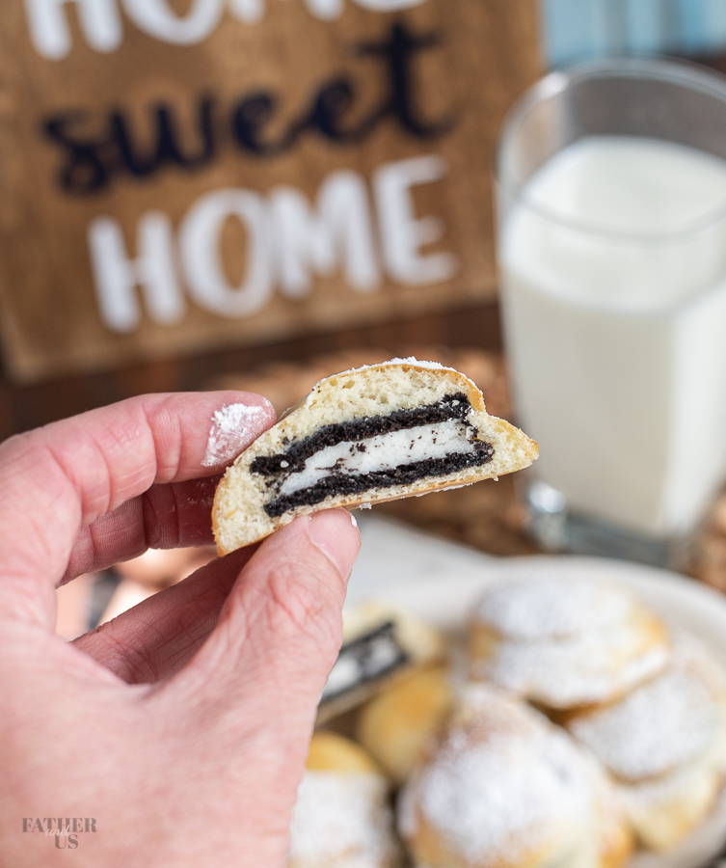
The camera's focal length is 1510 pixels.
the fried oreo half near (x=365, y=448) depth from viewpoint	30.9 centimetres
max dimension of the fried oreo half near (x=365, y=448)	6.1 centimetres
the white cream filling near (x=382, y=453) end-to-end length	4.1 centimetres
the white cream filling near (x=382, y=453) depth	30.9 centimetres
